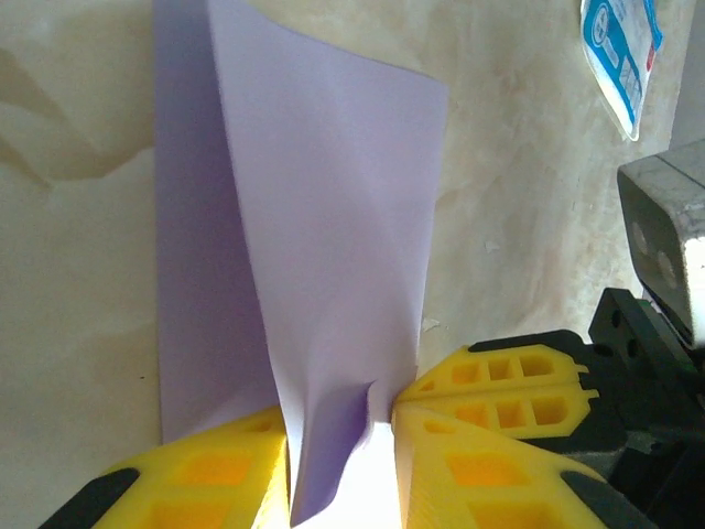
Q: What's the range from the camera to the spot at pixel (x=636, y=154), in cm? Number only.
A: 37.3
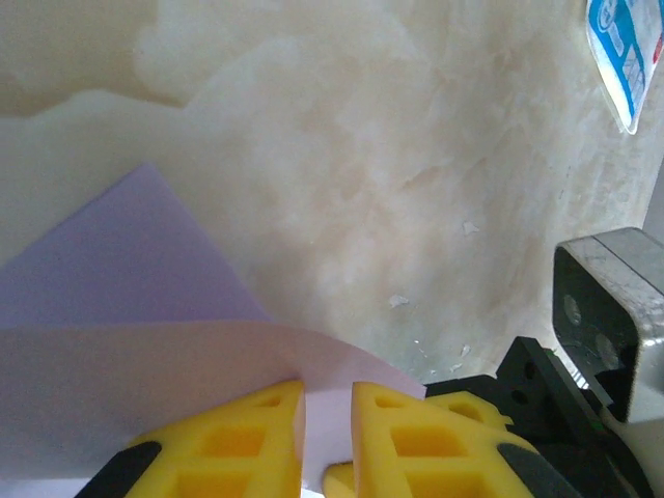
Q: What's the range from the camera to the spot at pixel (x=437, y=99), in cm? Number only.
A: 14.0
